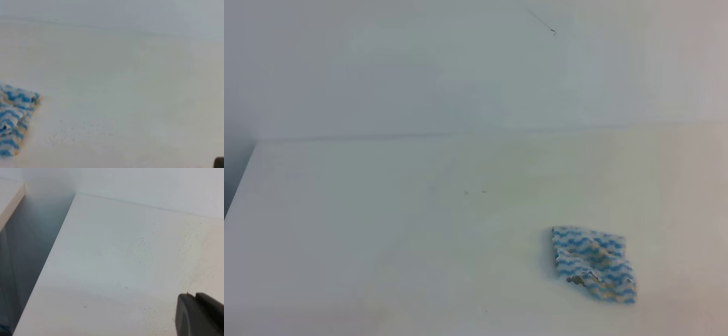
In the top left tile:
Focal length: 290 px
1. In this picture, how far from the camera is pixel <99, 39> in centimeters?
about 57.7 cm
2. Is pixel <87, 113> out past 16 cm from the camera?
yes
3. Is pixel <201, 10> at less than 33 cm from the camera?
no
4. Between pixel <201, 10> and pixel <133, 139>, how far is it in centimeters?
about 36.5 cm
5. Would pixel <133, 139> be more than 60 cm from the camera in this shot?
no
